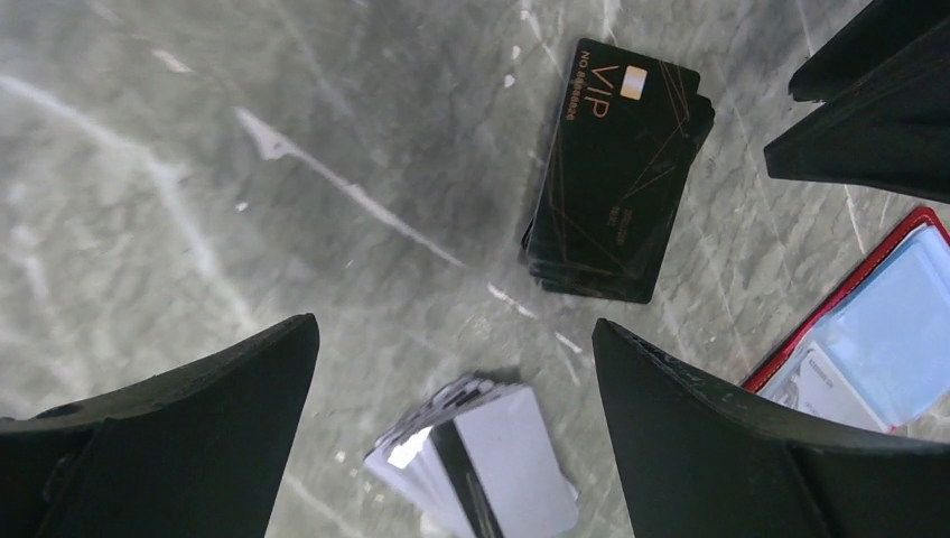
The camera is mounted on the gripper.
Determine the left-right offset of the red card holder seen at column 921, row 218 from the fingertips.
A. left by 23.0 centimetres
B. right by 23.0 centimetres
B. right by 23.0 centimetres
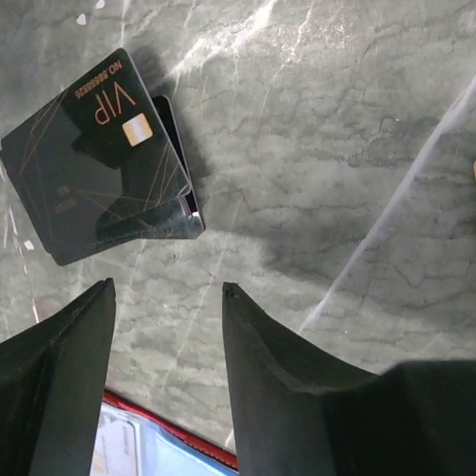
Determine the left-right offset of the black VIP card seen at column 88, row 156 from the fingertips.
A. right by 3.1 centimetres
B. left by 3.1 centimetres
B. left by 3.1 centimetres
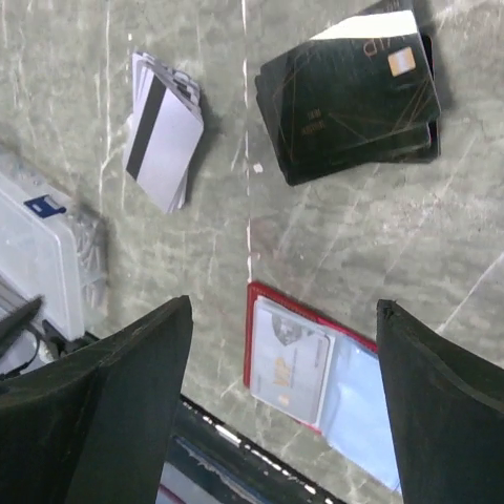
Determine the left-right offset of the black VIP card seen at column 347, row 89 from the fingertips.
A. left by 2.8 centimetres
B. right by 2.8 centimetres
B. right by 2.8 centimetres
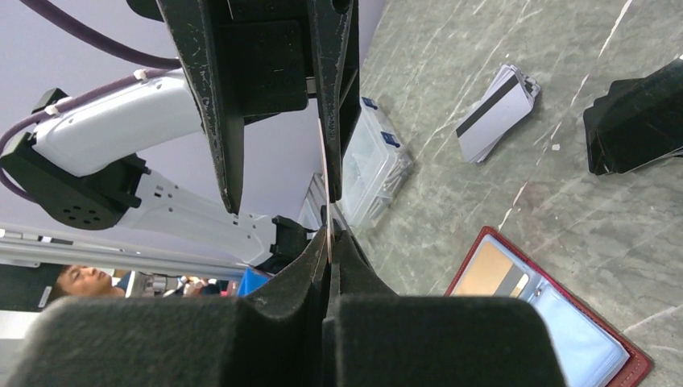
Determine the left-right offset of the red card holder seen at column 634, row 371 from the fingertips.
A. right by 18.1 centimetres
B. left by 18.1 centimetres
A. right by 18.1 centimetres
